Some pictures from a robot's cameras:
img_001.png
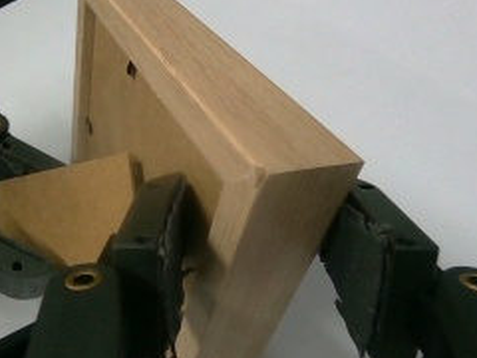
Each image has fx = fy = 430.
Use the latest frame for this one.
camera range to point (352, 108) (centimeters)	23.6
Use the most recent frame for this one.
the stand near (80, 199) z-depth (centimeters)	13.9
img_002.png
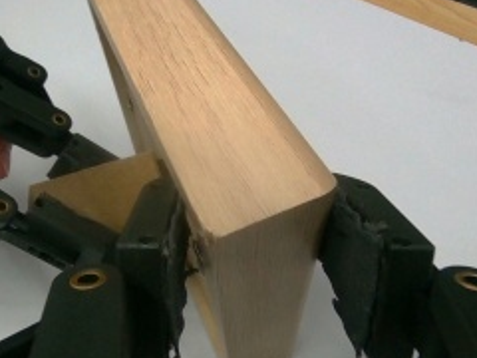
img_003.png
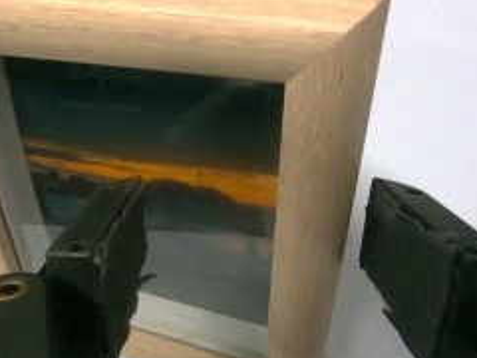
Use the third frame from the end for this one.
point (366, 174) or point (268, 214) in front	point (268, 214)
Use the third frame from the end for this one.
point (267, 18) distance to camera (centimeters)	31.0
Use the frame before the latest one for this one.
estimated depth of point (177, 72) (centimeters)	9.6
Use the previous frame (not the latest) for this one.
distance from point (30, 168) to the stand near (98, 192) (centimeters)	12.1
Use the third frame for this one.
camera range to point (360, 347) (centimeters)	15.2
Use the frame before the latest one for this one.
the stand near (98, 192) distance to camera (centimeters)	15.1
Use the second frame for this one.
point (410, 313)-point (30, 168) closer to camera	point (410, 313)
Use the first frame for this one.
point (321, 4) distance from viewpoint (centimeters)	30.8
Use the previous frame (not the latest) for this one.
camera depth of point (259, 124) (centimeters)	8.7
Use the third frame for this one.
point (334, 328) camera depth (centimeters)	15.6
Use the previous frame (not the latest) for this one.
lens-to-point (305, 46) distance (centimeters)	33.6
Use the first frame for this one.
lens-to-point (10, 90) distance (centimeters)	32.4
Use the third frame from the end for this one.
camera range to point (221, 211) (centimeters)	7.8
